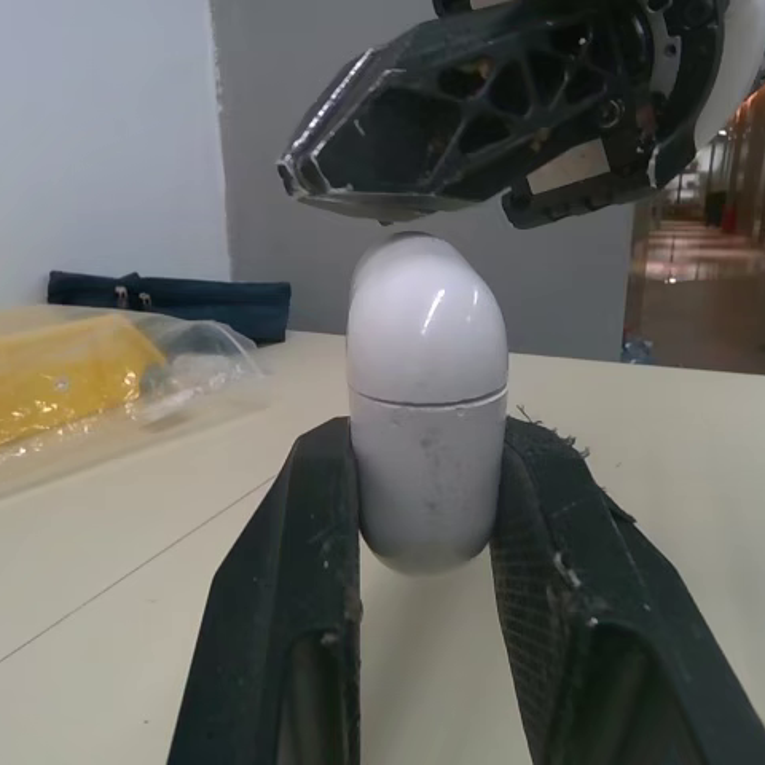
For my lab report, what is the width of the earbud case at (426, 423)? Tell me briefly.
Side to side, the width of the earbud case at (426, 423) is about 0.020 metres.
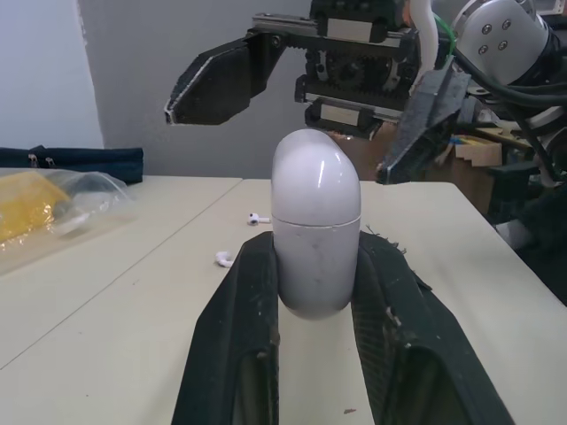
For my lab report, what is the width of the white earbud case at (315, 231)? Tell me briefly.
Side to side, the width of the white earbud case at (315, 231) is about 0.020 metres.
